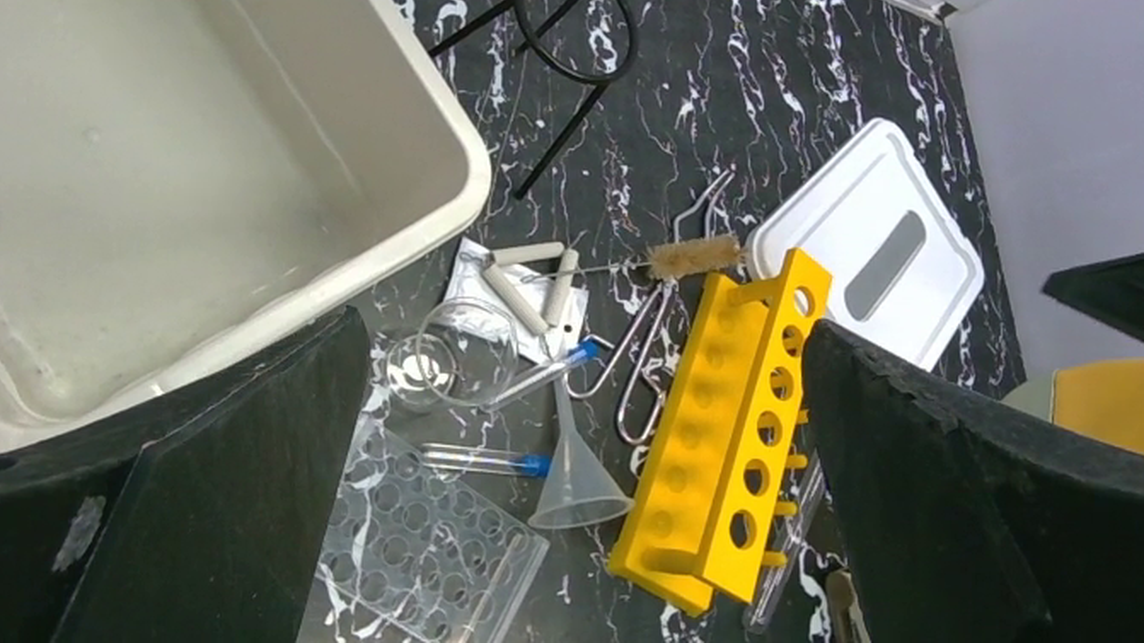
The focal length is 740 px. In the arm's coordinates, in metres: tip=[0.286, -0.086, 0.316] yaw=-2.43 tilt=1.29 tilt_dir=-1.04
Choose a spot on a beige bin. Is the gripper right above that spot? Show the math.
Beige bin: at (184, 152)
Going straight down, the gripper lands at: (272, 441)
Offset right in the picture ≈ -0.068 m
Offset up in the picture ≈ 0.146 m
Picture right, in the arm's axes = (cos(yaw), sin(yaw)) = (cos(-2.43), sin(-2.43)) = (-0.757, -0.653)
Picture up, in the arm's axes = (-sin(yaw), cos(yaw)) = (0.653, -0.757)
Move = offset right × picture right + offset up × picture up = -0.068 × (-0.757, -0.653) + 0.146 × (0.653, -0.757) = (0.147, -0.066) m
Target = tip + move = (0.286, -0.086) + (0.147, -0.066) = (0.433, -0.152) m
Distance to move = √(0.147² + (-0.066)²) = 0.161 m
Lined up (within 0.02 m)? 0.161 ≥ 0.02, so no
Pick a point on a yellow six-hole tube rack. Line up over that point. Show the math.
Yellow six-hole tube rack: at (756, 318)
Going straight down, the gripper lands at: (272, 441)
Offset right in the picture ≈ 0.295 m
Offset up in the picture ≈ 0.096 m
Picture right, in the arm's axes = (cos(yaw), sin(yaw)) = (cos(-2.43), sin(-2.43)) = (-0.757, -0.653)
Picture up, in the arm's axes = (-sin(yaw), cos(yaw)) = (0.653, -0.757)
Move = offset right × picture right + offset up × picture up = 0.295 × (-0.757, -0.653) + 0.096 × (0.653, -0.757) = (-0.161, -0.265) m
Target = tip + move = (0.286, -0.086) + (-0.161, -0.265) = (0.125, -0.351) m
Distance to move = √((-0.161)² + (-0.265)²) = 0.310 m
Lined up before the move (within 0.02 m)? 0.310 ≥ 0.02, so no
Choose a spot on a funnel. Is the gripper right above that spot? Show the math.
Funnel: at (580, 498)
Going straight down, the gripper lands at: (272, 441)
Offset right in the picture ≈ 0.176 m
Offset up in the picture ≈ -0.026 m
Picture right, in the arm's axes = (cos(yaw), sin(yaw)) = (cos(-2.43), sin(-2.43)) = (-0.757, -0.653)
Picture up, in the arm's axes = (-sin(yaw), cos(yaw)) = (0.653, -0.757)
Move = offset right × picture right + offset up × picture up = 0.176 × (-0.757, -0.653) + (-0.026) × (0.653, -0.757) = (-0.150, -0.095) m
Target = tip + move = (0.286, -0.086) + (-0.150, -0.095) = (0.136, -0.181) m
Distance to move = √((-0.150)² + (-0.095)²) = 0.178 m
Lined up (within 0.02 m)? 0.178 ≥ 0.02, so no
